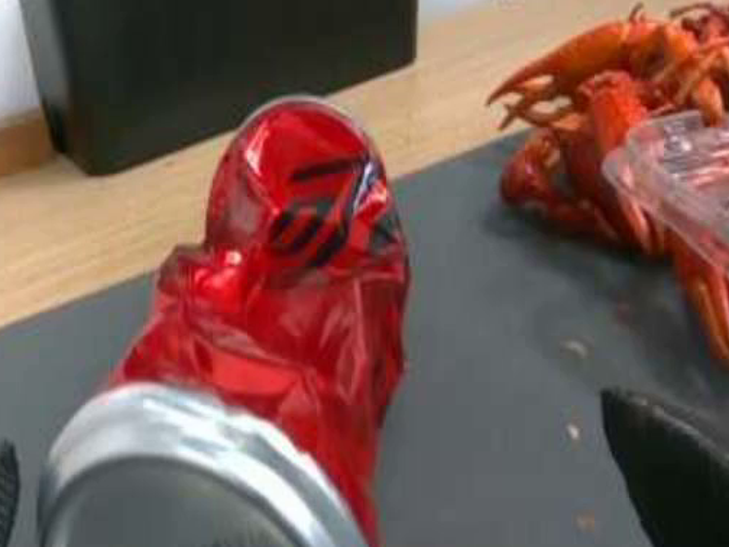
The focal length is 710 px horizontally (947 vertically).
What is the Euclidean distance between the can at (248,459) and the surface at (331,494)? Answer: Looks like 0.014 m.
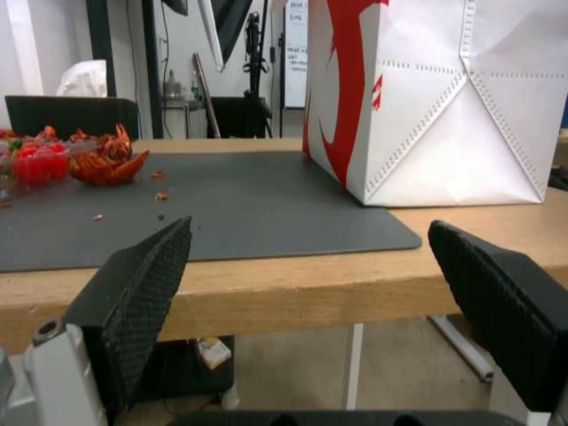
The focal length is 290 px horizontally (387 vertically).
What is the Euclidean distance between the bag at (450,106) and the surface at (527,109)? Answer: Looks like 0.068 m.
